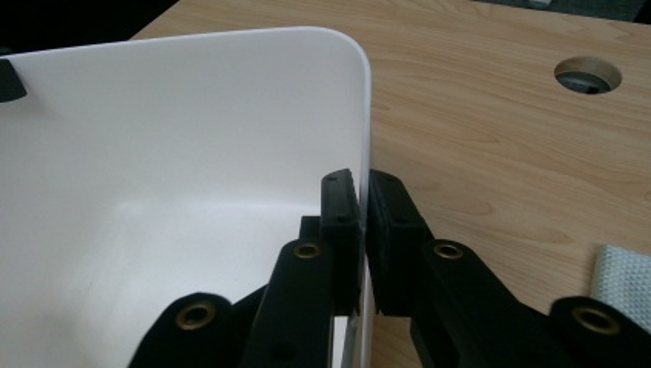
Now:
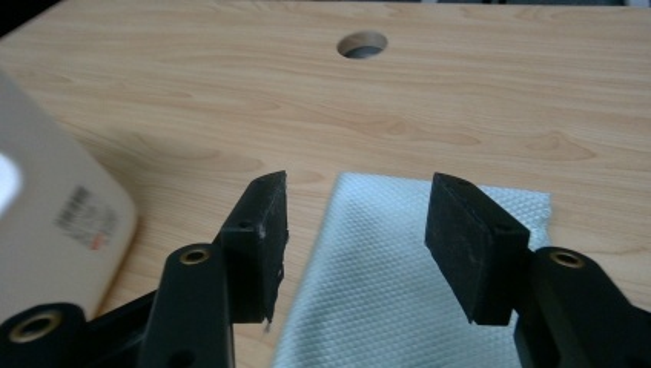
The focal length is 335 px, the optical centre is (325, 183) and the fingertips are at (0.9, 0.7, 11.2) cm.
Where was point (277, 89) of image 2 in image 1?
[490, 118]
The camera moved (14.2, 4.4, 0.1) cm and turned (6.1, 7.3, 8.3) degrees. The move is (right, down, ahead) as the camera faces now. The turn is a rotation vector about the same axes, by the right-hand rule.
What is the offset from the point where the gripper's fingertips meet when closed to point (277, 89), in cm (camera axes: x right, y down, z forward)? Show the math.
In image 1: (490, 118)
Lens distortion: small
Without the rotation = (490, 118) rotated by (-6.1, -7.3, -8.3) degrees = (430, 138)
Disparity in x = 430 − 277 = 153 px
Pixels from centre = 430 − 325 = 105 px
Depth = (focal length × move right − pixels from centre × move ahead) ÷ disparity = (335 × 14.2 − 105 × 0.1) ÷ 153 = (4757 − 10.5) ÷ 153 = 4746.5 ÷ 153 = 31.0 cm
Right of the camera = (x − centre x) × depth ÷ focal length = (277 − 325) × 31.0 ÷ 335 = -4.4 cm
Down from the camera = (y − centre y) × depth ÷ focal length = (89 − 183) × 31.0 ÷ 335 = -8.7 cm
Offset = (right, down, depth) − fingertips = (-4.4, -8.7, 31.0) − (0.9, 0.7, 11.2) = (-5.3, -9.4, 19.8) cm
Is that point where the fingertips would close? no
